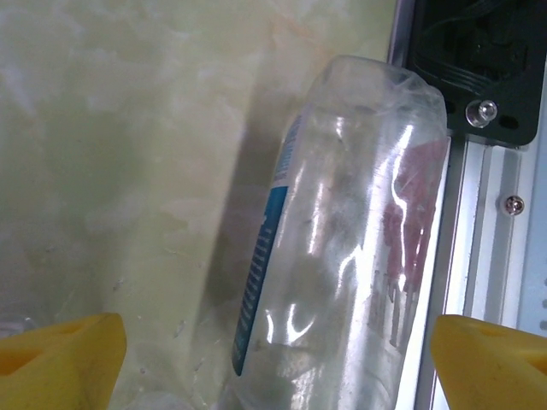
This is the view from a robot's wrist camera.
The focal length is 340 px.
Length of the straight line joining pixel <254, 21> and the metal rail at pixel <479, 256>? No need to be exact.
156 mm
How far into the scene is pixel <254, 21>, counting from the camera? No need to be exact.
155 mm
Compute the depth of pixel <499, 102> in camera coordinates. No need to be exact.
165 mm
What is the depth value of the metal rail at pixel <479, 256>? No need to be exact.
164 mm
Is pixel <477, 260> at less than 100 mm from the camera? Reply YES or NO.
NO
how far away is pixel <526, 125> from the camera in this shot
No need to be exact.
168 mm
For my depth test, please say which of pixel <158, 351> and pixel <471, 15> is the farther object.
pixel <471, 15>
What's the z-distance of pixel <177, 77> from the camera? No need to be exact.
148 mm
